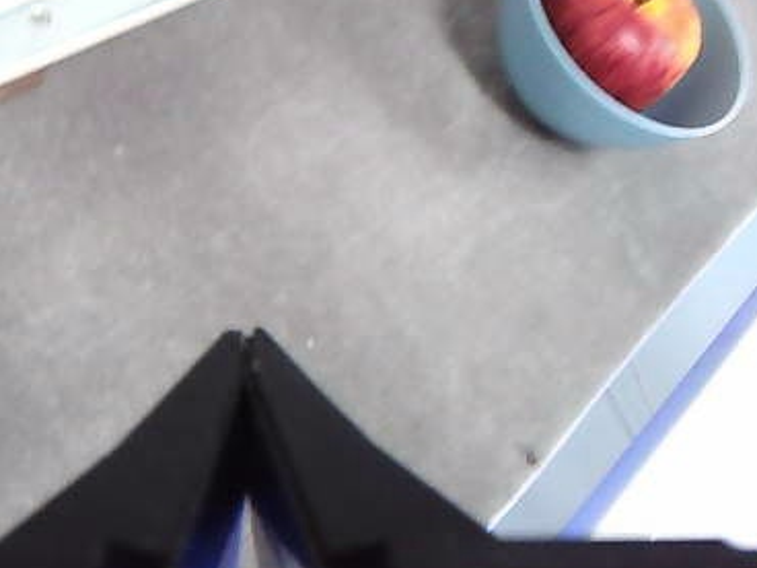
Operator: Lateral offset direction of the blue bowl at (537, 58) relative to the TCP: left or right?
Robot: Right.
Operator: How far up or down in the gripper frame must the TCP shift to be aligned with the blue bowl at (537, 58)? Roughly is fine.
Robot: Down 26 millimetres.
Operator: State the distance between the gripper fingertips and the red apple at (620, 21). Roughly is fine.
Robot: 349 millimetres.
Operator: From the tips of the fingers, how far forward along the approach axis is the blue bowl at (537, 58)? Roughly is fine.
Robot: 299 millimetres.
